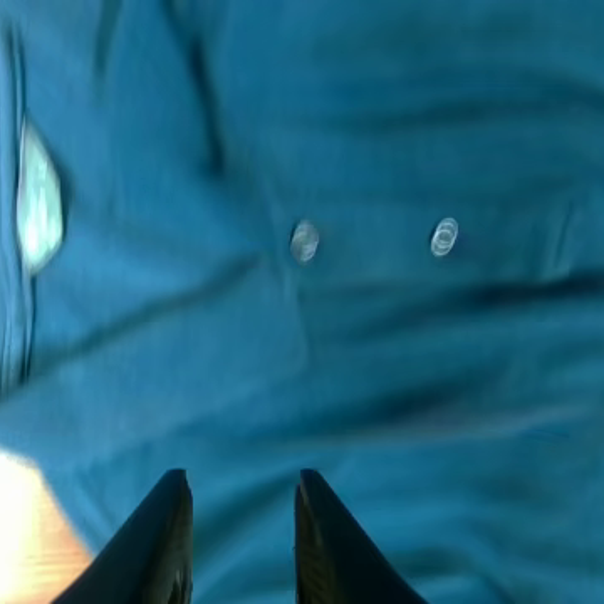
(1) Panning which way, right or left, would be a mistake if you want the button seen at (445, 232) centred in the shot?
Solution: left
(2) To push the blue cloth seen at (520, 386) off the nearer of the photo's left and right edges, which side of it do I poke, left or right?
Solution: left
